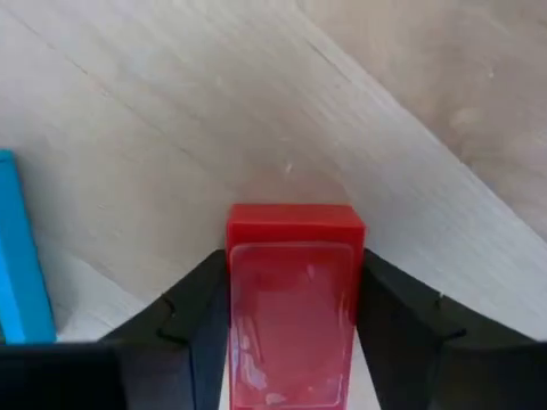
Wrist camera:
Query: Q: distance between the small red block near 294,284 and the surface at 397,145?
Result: 46 millimetres.
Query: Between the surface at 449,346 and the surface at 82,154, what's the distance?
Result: 96 millimetres.
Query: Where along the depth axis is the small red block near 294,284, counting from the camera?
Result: 91 millimetres.
